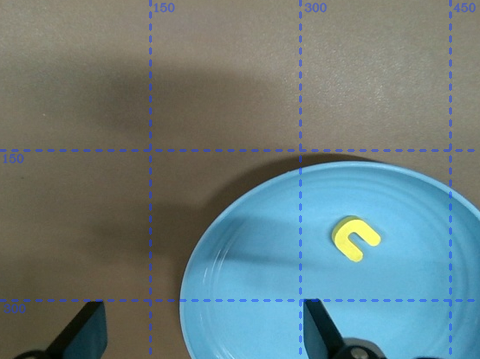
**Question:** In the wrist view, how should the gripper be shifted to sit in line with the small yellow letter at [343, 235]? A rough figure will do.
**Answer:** Right by 82 mm, up by 23 mm

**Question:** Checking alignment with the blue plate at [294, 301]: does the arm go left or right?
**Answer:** Right

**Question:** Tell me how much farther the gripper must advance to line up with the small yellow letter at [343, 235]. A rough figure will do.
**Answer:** Around 41 mm

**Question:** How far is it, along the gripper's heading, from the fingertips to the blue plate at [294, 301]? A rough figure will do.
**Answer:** Around 58 mm

